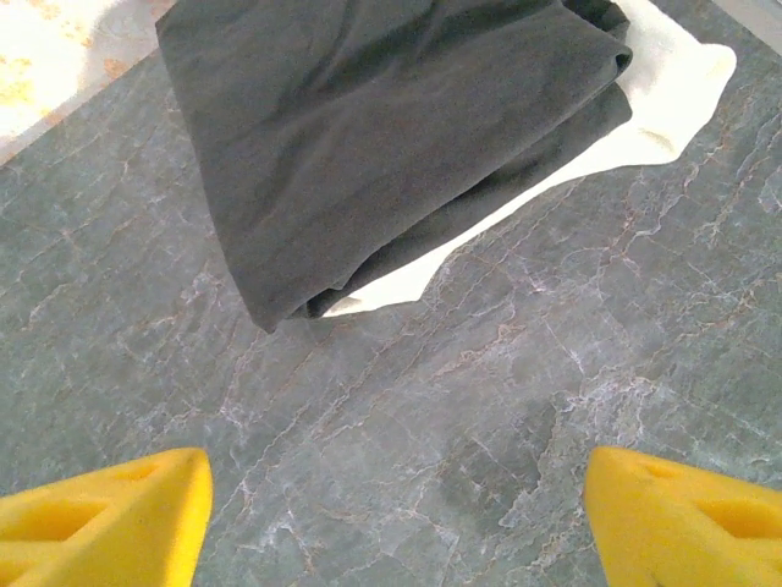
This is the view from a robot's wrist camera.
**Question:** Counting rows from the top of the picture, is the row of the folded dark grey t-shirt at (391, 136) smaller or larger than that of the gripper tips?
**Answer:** Smaller.

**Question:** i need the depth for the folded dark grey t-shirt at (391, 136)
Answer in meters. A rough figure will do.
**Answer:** 0.23 m.

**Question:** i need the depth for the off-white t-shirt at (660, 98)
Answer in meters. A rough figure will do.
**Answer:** 0.23 m.

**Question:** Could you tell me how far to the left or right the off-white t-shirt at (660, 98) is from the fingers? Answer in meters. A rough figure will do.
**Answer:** 0.13 m right.

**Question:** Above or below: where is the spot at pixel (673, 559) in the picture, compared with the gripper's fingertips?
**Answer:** Below.

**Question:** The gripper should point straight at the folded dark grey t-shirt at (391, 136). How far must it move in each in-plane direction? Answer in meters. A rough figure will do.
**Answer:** 0.00 m left; 0.04 m up.

